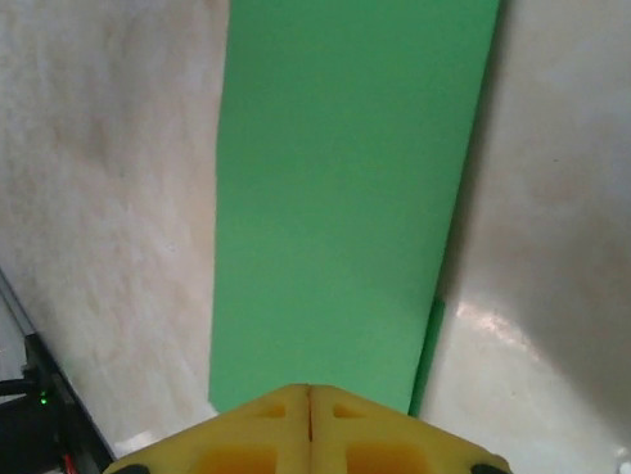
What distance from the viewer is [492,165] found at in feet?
0.334

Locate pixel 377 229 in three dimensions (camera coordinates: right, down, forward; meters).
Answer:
(0.015, -0.002, 0.128)

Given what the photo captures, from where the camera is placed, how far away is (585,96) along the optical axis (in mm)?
87

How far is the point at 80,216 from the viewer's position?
1.019 ft

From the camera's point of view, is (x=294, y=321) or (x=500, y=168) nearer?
(x=500, y=168)

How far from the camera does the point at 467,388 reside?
116 millimetres

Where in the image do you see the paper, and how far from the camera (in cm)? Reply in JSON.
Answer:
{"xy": [356, 165], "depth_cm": 13.0}

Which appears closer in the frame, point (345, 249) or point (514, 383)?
point (514, 383)

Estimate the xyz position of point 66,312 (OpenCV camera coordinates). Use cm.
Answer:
(-18.6, 5.7, 37.3)

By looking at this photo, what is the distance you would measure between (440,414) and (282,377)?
65 mm

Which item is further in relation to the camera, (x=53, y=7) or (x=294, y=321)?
(x=53, y=7)

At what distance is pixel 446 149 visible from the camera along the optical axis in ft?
0.358

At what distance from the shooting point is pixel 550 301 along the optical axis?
9.8cm

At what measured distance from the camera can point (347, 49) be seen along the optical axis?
12.5 centimetres

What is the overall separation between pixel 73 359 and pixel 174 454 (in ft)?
1.165

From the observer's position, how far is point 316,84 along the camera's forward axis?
0.443 feet

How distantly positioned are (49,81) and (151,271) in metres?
0.171

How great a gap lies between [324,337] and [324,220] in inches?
1.40
